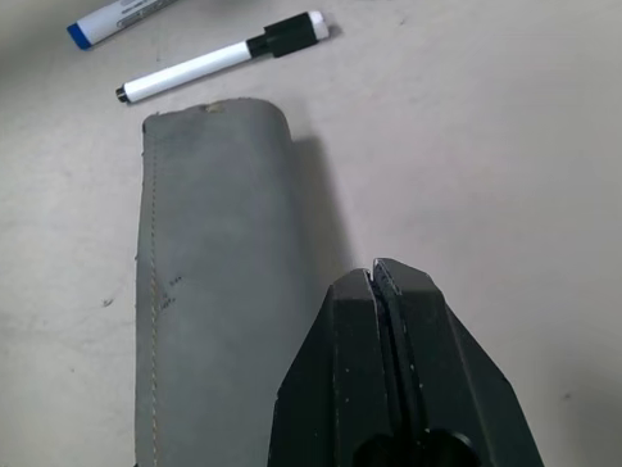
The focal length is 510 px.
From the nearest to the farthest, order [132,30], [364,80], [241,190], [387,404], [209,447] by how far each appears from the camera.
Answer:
[387,404]
[209,447]
[241,190]
[364,80]
[132,30]

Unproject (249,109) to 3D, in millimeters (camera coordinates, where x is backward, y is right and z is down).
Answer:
(-205, -24, -50)

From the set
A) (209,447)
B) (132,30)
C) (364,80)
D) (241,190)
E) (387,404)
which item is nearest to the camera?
(387,404)

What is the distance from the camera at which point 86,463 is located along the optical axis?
0.171m

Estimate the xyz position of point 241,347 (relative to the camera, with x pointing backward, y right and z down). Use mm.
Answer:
(-152, -21, 34)

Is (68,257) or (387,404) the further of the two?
(68,257)

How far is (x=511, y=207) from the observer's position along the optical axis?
183 millimetres

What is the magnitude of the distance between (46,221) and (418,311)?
21.6cm

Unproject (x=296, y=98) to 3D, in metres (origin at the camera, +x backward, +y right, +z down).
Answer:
(-0.241, -0.006, -0.064)

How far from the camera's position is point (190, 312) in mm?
160

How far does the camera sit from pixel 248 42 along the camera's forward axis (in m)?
0.258

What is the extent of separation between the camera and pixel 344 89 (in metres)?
0.237

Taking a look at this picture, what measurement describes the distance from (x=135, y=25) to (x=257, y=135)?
0.536ft

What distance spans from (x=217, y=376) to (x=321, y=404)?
0.090m

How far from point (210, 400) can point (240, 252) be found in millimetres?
50

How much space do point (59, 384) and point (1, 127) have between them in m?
0.170

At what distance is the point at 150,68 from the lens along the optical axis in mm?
281

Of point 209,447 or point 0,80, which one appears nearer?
point 209,447

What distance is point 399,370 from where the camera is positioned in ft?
0.220

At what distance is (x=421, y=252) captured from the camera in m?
0.182

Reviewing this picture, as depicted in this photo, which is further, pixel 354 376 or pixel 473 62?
pixel 473 62

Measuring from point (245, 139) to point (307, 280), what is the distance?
2.51 inches

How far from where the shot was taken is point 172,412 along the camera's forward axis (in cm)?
14.3
